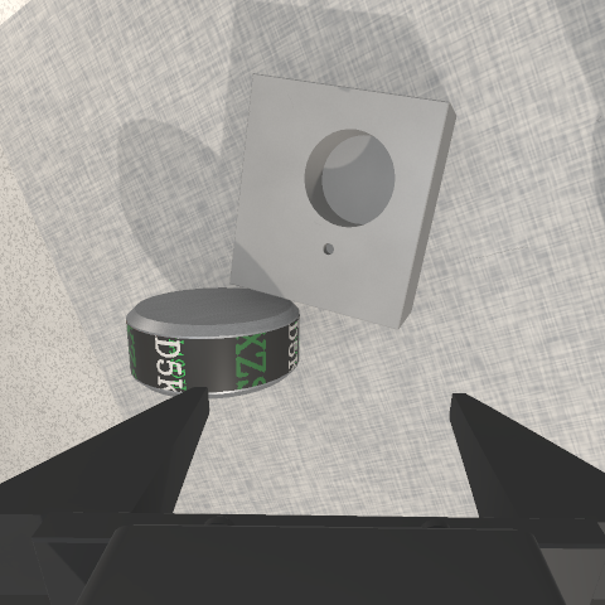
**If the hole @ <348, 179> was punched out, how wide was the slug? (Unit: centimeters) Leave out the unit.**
4.3

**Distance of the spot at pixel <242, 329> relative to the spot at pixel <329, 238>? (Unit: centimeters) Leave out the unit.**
5.8

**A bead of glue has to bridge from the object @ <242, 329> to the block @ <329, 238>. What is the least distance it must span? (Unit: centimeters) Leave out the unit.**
0.4

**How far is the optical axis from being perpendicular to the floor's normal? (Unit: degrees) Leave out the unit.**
63

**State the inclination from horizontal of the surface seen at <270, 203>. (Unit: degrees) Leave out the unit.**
0

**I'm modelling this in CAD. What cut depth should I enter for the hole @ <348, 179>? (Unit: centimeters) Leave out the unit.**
2.3

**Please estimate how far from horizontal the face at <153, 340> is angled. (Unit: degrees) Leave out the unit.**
7

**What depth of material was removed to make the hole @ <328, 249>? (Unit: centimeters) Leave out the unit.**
0.4

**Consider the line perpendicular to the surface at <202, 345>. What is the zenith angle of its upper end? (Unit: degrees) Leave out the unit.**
26

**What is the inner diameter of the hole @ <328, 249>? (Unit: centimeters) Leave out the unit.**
0.6

